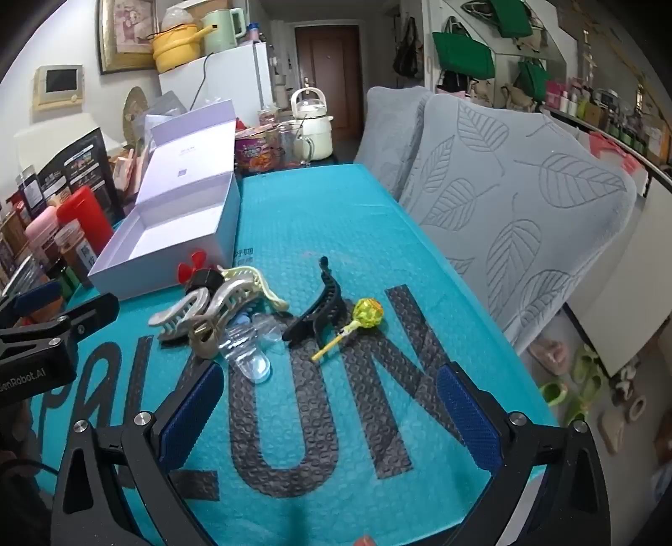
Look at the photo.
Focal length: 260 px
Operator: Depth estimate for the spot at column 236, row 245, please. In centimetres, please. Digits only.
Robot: 34.9
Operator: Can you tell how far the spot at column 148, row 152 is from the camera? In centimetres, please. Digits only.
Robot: 46.7
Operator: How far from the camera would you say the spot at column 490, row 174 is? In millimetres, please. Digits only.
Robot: 333
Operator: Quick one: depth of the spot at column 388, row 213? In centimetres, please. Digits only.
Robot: 36.7
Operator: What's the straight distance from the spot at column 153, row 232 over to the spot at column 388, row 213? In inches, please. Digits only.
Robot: 17.0
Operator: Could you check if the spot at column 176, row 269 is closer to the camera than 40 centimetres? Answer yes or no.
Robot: Yes
